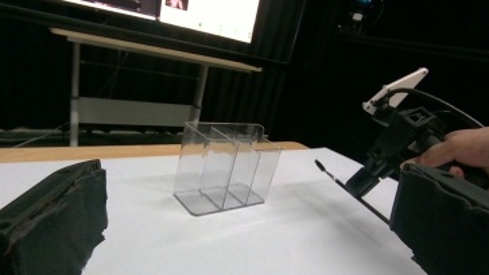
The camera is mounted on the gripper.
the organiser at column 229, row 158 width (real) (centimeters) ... 13
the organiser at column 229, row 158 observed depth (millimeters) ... 350
